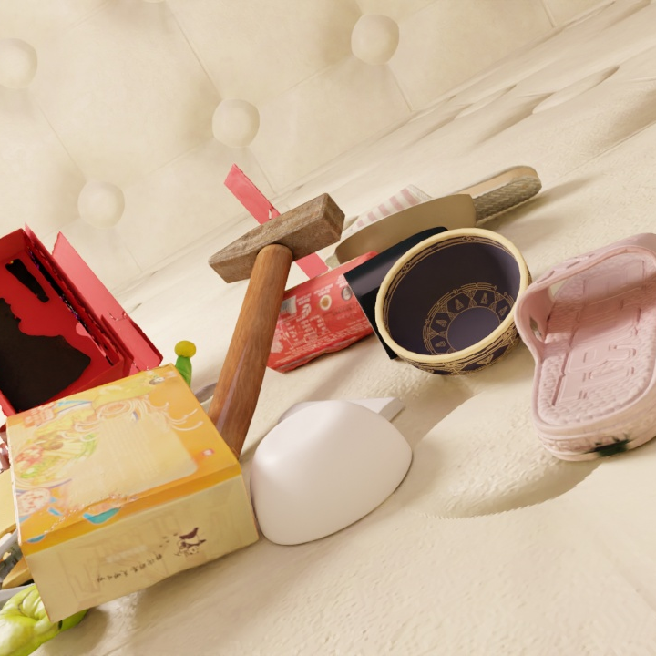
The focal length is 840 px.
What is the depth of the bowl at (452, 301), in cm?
61.6
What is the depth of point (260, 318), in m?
0.772
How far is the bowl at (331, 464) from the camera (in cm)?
55.3
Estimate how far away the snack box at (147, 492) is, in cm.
60.9
